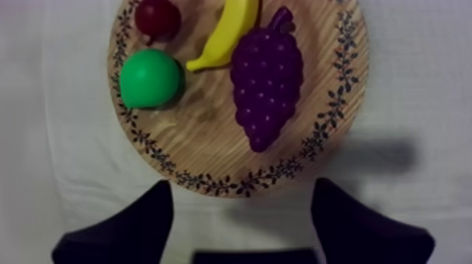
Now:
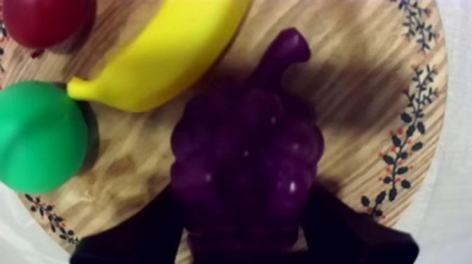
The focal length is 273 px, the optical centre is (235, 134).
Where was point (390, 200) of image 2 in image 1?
[347, 91]
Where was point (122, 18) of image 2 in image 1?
[194, 20]
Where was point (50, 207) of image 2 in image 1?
[148, 134]
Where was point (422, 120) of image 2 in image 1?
[352, 39]
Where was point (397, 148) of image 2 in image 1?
[341, 58]
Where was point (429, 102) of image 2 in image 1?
[353, 29]
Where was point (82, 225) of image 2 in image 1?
[168, 142]
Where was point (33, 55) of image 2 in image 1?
[147, 44]
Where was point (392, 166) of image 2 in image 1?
[341, 69]
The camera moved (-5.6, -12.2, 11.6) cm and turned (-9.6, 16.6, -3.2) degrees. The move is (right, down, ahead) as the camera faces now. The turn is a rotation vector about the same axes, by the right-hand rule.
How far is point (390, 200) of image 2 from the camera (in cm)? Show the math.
Same point in image 1: (347, 91)
Lens distortion: too large to triangulate
Depth ≈ 14.5 cm
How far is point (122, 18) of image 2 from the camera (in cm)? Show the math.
Same point in image 1: (194, 20)
Lens distortion: too large to triangulate
Depth ≈ 13.5 cm
